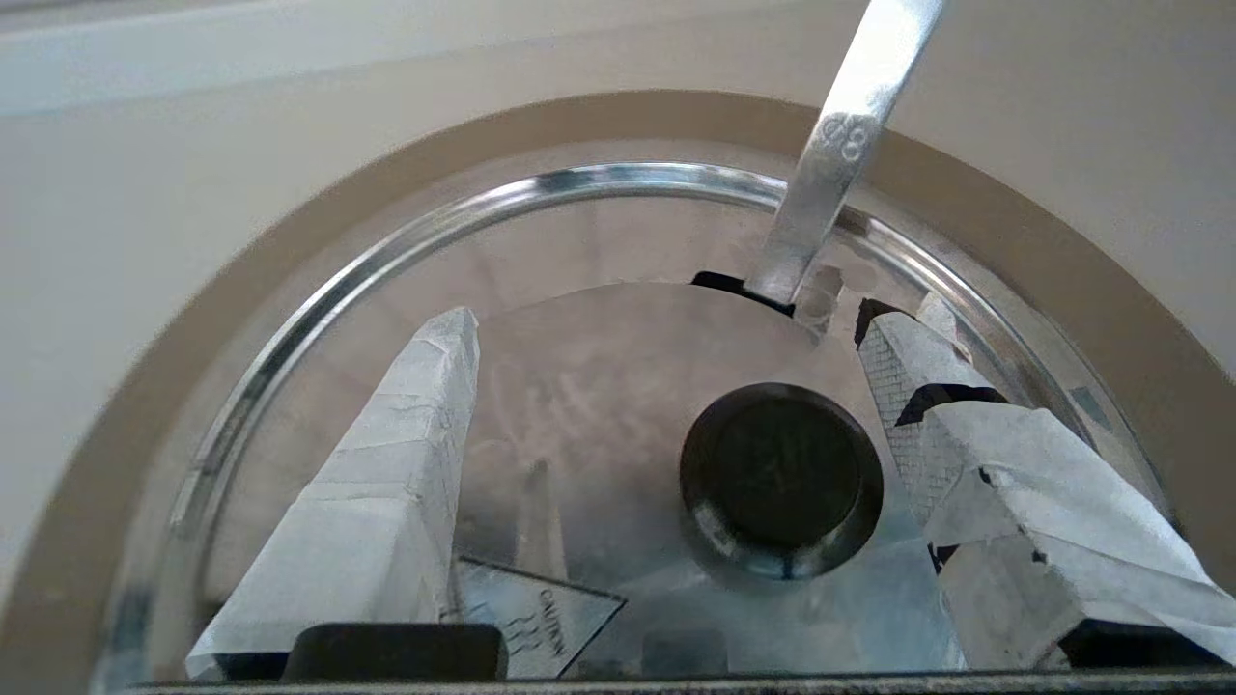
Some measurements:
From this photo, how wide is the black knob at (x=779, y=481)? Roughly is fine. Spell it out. five centimetres
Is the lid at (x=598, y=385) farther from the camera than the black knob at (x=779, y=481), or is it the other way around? the lid
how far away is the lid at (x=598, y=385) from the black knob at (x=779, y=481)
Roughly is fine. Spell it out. six centimetres
